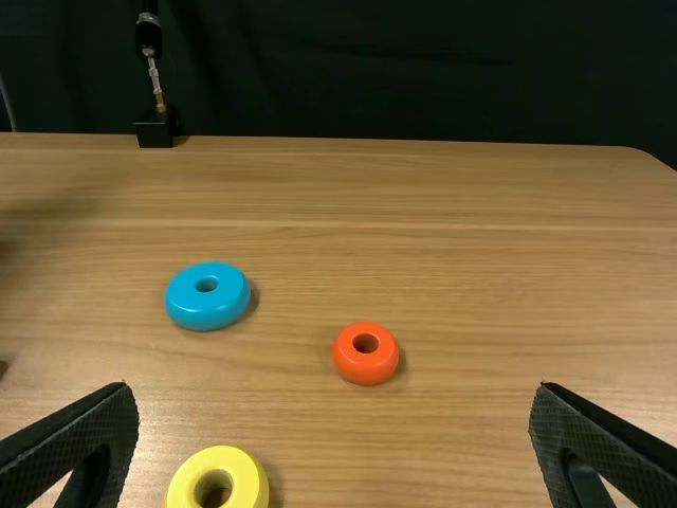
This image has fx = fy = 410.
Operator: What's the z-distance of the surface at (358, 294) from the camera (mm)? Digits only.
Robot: 334
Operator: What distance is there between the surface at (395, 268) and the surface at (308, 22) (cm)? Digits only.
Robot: 45.2
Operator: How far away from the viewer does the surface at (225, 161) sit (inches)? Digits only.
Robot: 20.8
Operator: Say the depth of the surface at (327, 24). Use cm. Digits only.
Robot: 61.7
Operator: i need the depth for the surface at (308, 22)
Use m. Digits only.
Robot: 0.616
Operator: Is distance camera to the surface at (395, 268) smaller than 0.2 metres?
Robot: No
